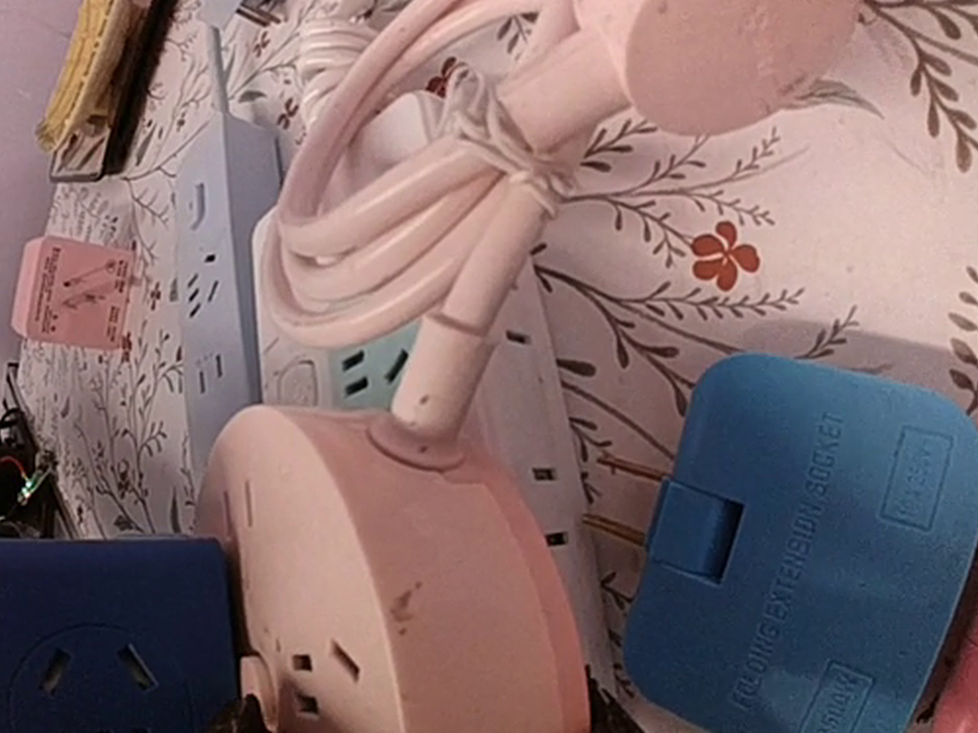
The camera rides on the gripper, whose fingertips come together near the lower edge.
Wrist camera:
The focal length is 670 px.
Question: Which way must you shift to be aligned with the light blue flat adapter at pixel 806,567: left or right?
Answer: Right

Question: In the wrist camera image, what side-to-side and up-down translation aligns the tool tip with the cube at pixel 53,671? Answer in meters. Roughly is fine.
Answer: 0.06 meters to the left, 0.00 meters up

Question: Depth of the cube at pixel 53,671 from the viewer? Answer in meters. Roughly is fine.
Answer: 0.09 meters

